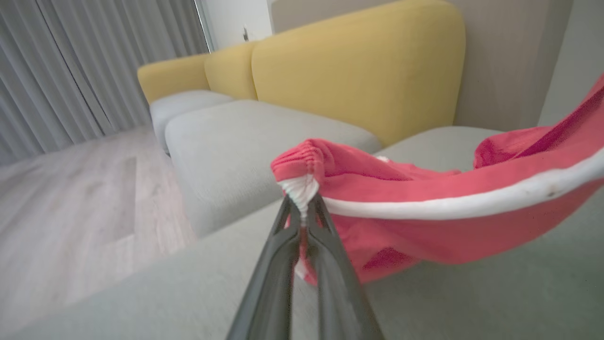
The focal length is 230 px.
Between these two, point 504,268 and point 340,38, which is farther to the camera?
point 340,38

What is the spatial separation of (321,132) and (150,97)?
7.615 feet

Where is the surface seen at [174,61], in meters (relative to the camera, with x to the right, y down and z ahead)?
(-1.299, -1.214, 2.297)

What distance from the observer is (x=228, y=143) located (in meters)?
0.704

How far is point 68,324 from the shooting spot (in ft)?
0.799

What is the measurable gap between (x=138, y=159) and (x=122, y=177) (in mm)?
322

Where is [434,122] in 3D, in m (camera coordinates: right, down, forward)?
(0.428, -0.190, 0.745)

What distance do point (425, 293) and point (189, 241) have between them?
880 mm

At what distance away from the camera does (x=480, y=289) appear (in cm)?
20.6

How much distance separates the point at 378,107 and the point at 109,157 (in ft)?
7.429

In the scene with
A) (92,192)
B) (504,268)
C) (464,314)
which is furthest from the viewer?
(92,192)

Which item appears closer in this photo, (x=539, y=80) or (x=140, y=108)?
(x=539, y=80)

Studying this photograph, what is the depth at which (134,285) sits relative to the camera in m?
0.281

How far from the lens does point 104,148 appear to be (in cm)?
223.8

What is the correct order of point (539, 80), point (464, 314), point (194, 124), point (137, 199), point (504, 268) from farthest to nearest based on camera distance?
point (137, 199)
point (194, 124)
point (539, 80)
point (504, 268)
point (464, 314)

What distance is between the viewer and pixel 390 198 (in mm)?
113

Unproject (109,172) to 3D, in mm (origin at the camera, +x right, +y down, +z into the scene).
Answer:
(-1421, -60, 1651)

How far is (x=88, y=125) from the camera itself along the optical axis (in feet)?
8.626

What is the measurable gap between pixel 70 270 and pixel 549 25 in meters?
1.740

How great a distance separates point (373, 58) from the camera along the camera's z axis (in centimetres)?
67.8

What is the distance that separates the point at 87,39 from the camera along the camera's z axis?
7.821 ft

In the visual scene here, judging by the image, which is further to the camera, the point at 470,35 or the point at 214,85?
the point at 214,85

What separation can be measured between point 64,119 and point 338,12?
10.483ft
